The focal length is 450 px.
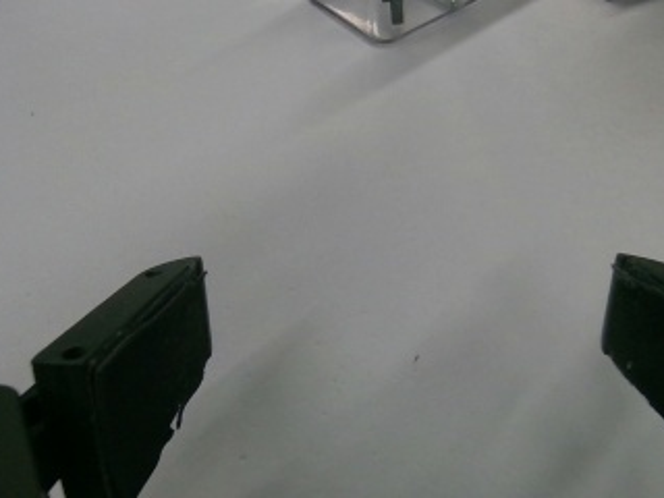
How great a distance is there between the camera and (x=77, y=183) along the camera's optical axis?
6.43 inches

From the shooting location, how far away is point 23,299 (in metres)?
0.139

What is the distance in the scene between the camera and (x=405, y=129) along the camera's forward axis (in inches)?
6.54

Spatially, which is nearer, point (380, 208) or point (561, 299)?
point (561, 299)

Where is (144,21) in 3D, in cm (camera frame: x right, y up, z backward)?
(-8.8, 10.7, -21.8)

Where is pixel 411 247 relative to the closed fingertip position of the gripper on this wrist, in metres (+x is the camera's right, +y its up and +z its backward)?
(0.008, 0.008, -0.025)

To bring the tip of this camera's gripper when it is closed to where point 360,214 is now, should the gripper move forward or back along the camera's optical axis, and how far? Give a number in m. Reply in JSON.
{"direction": "forward", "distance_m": 0.034}

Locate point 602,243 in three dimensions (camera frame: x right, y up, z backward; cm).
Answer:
(8.3, 0.2, -13.3)

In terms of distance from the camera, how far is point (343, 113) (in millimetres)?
174

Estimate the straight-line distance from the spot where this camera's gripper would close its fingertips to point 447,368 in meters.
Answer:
0.028

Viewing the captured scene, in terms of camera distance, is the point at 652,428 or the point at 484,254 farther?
the point at 484,254

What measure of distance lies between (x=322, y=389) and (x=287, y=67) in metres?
0.136

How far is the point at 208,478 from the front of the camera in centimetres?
10.8

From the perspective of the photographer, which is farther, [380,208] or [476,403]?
[380,208]

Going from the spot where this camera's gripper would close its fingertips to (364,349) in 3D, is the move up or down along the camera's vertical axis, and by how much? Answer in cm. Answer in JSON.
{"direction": "down", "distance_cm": 2.0}

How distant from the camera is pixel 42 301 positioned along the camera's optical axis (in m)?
0.138

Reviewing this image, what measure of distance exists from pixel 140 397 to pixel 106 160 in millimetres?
125

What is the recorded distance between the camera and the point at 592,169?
149 mm

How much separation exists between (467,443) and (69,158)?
0.165 metres

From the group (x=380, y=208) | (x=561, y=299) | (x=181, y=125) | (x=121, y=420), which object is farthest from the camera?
(x=181, y=125)

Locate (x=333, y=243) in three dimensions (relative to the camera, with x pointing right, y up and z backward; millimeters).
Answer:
(1, 2, -141)

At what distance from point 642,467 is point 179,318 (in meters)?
0.108

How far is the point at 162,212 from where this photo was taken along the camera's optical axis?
15.3 centimetres

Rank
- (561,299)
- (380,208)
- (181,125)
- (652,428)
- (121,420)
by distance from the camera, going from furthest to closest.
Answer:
(181,125)
(380,208)
(561,299)
(652,428)
(121,420)

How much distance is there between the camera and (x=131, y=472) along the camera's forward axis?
6.8 centimetres

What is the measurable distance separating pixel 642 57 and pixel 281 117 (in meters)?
0.153
